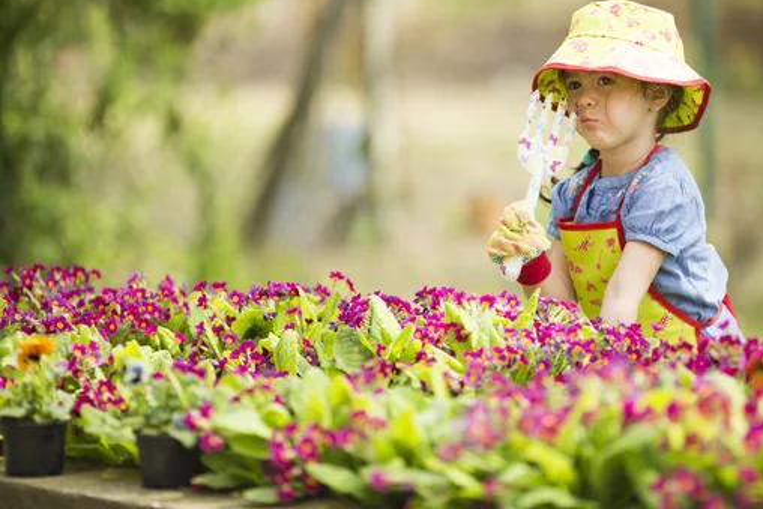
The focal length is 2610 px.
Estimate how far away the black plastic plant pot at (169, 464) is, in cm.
538.3
